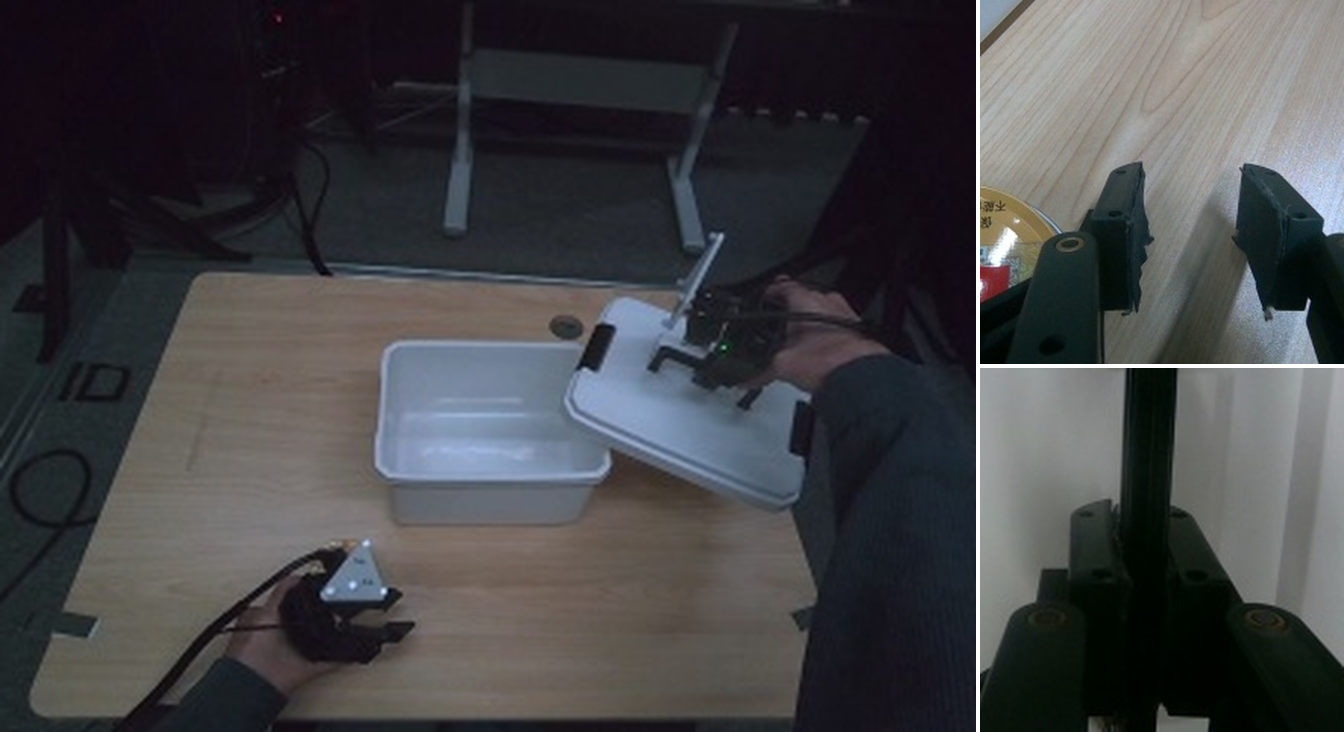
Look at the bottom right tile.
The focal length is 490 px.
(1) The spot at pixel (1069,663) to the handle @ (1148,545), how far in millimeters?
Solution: Just about 26 mm.
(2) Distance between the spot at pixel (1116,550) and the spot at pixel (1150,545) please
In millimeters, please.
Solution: My estimate is 8 mm.
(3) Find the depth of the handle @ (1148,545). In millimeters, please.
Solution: The camera is 83 mm from the handle @ (1148,545).
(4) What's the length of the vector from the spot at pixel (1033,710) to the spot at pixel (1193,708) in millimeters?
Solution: It comes to 37 mm.
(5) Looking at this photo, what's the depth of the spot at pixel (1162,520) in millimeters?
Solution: The depth is 83 mm.
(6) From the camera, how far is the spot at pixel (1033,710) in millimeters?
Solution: I'd estimate 56 mm.
